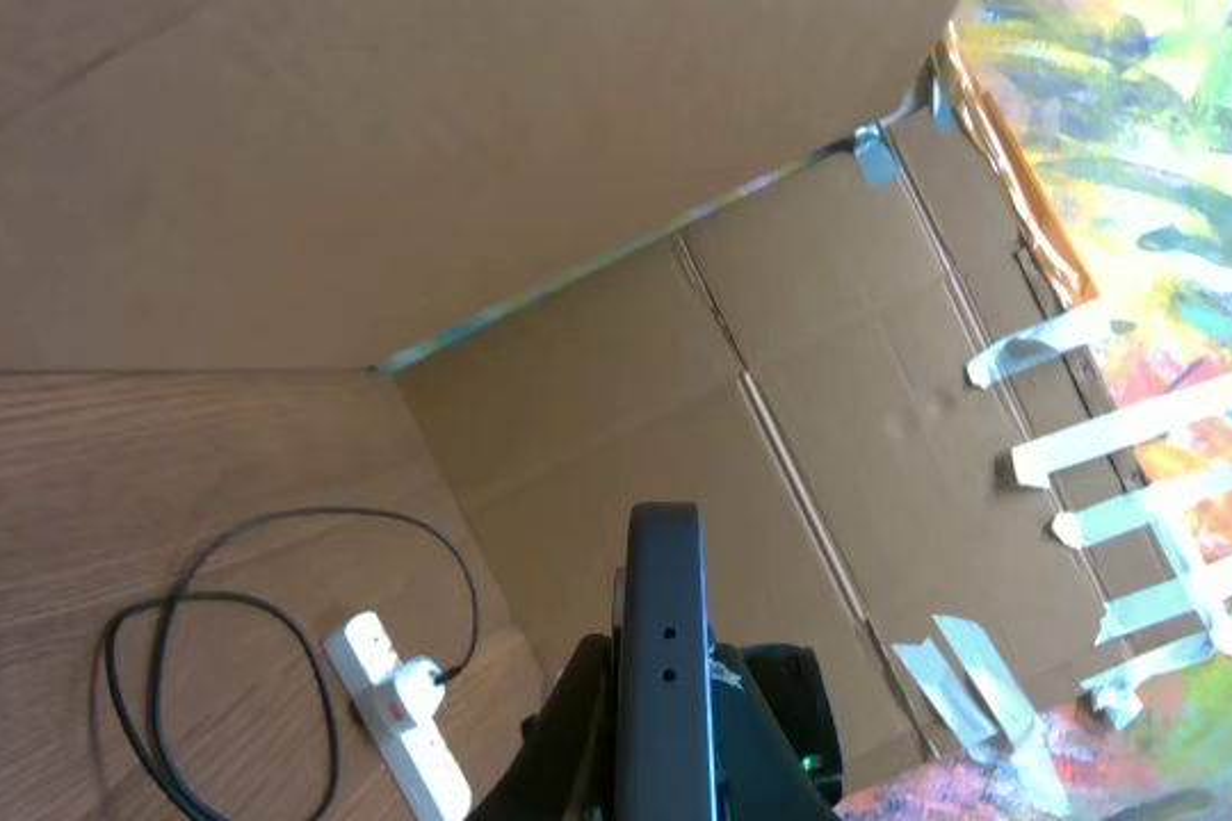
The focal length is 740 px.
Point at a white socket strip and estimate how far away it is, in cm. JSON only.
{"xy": [393, 687], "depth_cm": 62.2}
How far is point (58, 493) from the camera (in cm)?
46.1
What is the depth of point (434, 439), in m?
1.032
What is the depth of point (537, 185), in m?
0.604
